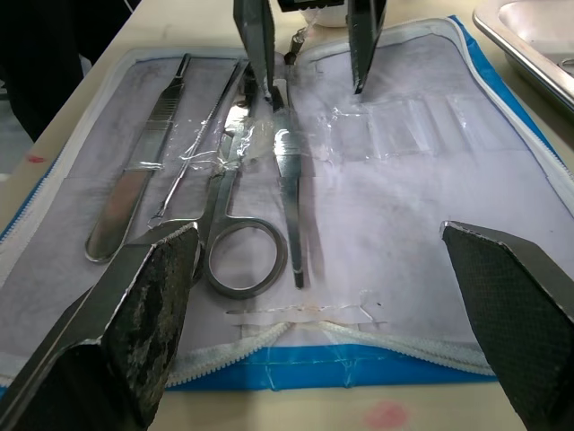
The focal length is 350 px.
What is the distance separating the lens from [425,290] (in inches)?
3.46

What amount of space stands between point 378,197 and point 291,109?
0.177 ft

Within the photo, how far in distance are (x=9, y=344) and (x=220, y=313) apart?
0.051 meters

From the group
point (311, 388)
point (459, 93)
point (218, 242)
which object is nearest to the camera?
point (311, 388)

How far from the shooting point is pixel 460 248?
3.48 inches

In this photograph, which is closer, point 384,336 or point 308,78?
point 384,336

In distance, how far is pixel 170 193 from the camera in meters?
0.114

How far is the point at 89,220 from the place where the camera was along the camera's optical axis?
0.107 meters

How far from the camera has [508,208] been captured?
0.101 m

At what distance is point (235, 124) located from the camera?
0.445 ft

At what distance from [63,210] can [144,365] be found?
0.236ft

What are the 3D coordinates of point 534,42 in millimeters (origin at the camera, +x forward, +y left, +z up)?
(164, -116, 79)

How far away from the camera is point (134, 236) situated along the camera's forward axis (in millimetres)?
105

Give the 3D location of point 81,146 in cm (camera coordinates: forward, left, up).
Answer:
(13.2, 7.9, 2.4)

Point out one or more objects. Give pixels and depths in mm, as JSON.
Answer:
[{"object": "scissors", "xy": [243, 234], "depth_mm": 103}]

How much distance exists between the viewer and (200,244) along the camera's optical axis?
0.328ft

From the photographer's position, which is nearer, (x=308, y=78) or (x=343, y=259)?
(x=343, y=259)

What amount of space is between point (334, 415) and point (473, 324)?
0.037 metres
